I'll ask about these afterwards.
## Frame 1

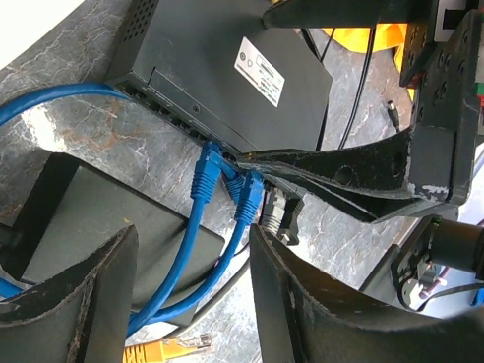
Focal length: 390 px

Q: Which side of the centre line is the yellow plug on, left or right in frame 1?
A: Left.
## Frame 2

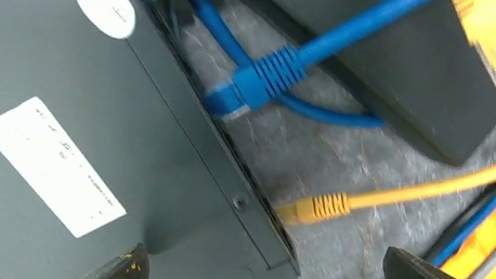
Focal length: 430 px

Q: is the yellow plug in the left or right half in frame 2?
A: Right.
